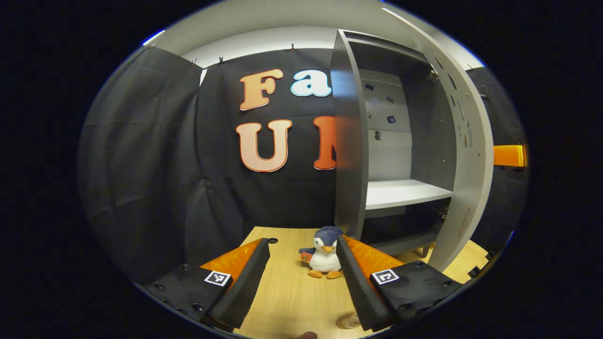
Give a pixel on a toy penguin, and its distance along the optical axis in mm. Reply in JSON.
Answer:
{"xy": [325, 254], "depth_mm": 427}

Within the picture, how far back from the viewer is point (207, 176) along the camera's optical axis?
771mm

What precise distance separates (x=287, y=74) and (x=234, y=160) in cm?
67.7

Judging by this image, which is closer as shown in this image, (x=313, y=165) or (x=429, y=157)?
(x=429, y=157)

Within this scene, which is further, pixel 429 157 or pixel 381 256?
pixel 429 157

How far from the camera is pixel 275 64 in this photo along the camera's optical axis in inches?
28.69

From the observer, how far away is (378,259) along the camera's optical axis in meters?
0.089

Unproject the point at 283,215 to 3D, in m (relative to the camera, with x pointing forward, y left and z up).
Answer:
(0.854, 0.122, -0.288)

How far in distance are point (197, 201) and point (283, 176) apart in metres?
0.536

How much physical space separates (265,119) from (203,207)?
0.683 meters

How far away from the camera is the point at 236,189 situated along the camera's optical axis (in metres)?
0.860

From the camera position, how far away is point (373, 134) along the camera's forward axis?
1.957ft

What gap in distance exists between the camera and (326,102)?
2.473 ft

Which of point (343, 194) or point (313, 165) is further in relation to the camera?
point (313, 165)

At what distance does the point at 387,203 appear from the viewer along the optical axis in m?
0.331

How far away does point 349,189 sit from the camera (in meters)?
0.445

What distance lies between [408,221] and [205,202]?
1077 mm

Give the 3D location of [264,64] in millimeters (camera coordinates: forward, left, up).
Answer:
(725, 262, 798)
